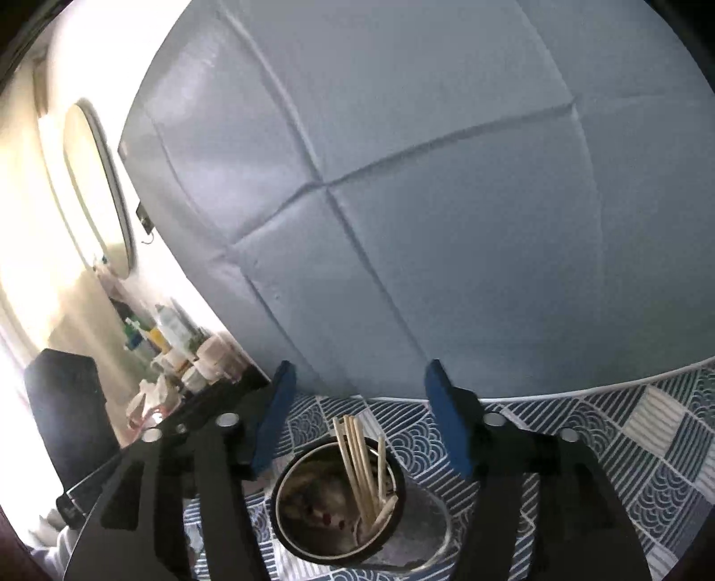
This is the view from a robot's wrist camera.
Input: Judging by depth only, is the surface at (535, 320) nearer to the viewer than the surface at (431, 110)?
Output: no
Input: Judging by depth only, is the surface at (552, 227) nearer to the viewer than the surface at (508, 284)?
Output: yes
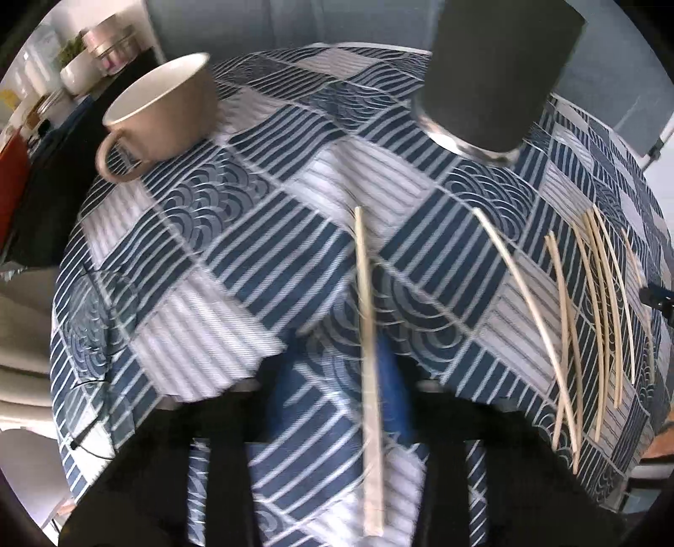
Input: Judging by depth only, is the surface at (282, 123) nearer to the viewer than the surface at (522, 249)?
Output: no
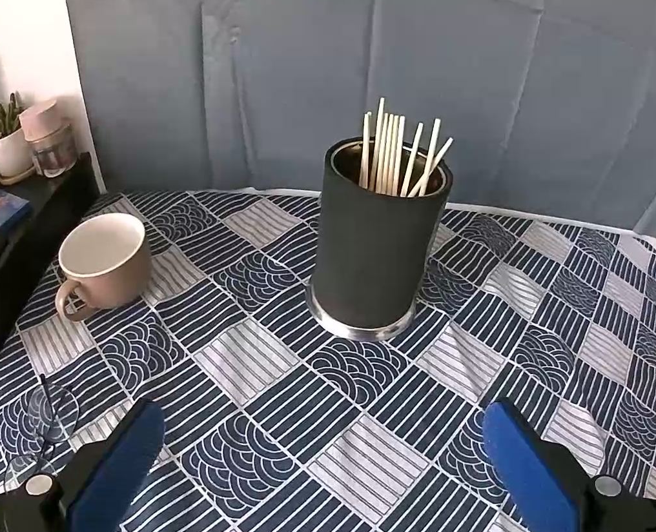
Input: Judging by depth only, is the surface at (46, 170) nearer to the viewer than the surface at (328, 341)?
Output: no
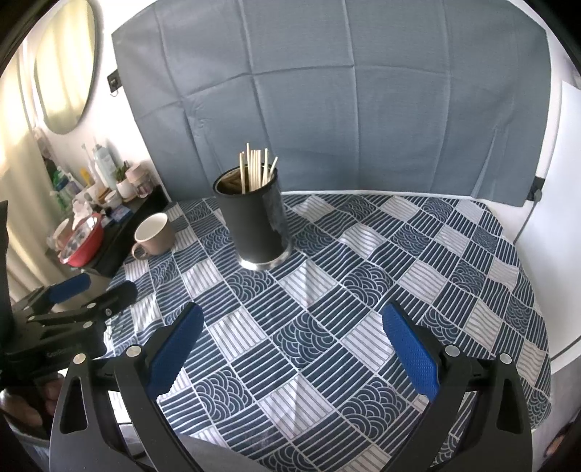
Input: Judging by depth only, is the surface at (478, 249) nearer to the viewer than the surface at (462, 334)?
Output: no
